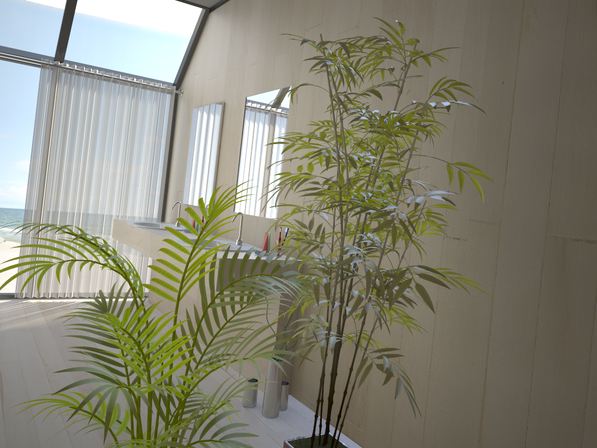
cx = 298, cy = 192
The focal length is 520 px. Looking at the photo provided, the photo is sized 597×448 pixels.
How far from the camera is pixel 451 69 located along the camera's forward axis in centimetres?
219

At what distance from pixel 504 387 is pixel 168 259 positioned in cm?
223

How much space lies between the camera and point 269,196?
135 inches

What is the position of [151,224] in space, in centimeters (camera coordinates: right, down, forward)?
(-129, 28, 453)

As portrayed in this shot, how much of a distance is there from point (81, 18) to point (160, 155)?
1090 centimetres

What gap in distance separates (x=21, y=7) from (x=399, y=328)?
1449 centimetres

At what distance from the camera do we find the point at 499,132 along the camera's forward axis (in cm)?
196

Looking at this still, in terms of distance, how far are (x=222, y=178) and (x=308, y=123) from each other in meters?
1.23

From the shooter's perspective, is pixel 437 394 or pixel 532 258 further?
pixel 437 394

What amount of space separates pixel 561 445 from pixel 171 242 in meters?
1.39

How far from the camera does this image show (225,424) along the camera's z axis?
251 cm

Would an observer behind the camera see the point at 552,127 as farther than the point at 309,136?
Yes

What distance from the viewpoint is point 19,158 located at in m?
13.5

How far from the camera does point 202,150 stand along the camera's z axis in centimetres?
444

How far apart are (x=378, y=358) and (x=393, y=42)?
1.54 meters

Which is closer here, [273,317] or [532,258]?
[532,258]

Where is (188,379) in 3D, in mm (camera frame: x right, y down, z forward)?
(-284, 482, 1335)

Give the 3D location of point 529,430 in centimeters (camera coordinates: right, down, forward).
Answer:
(78, 80, 174)

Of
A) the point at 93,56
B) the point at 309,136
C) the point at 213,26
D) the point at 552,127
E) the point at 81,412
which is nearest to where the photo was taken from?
the point at 309,136

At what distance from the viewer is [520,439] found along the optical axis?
5.79 ft

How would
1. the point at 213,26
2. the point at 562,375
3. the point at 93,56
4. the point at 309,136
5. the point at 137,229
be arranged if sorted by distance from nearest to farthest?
the point at 309,136
the point at 562,375
the point at 137,229
the point at 213,26
the point at 93,56

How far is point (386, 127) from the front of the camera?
1.46 meters

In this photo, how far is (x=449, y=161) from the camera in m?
2.15
